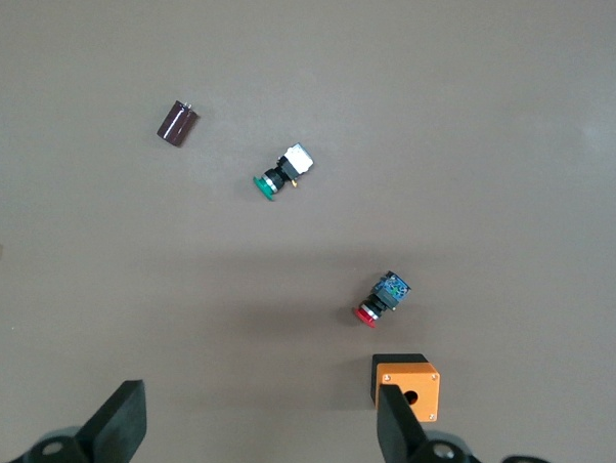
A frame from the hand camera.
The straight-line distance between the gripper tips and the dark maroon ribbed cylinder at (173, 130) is 42.5 cm.
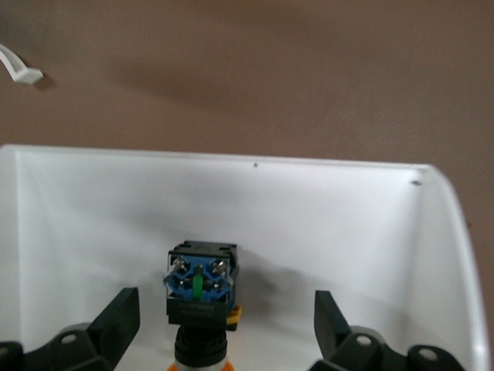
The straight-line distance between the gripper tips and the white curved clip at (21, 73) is 41.0 cm.
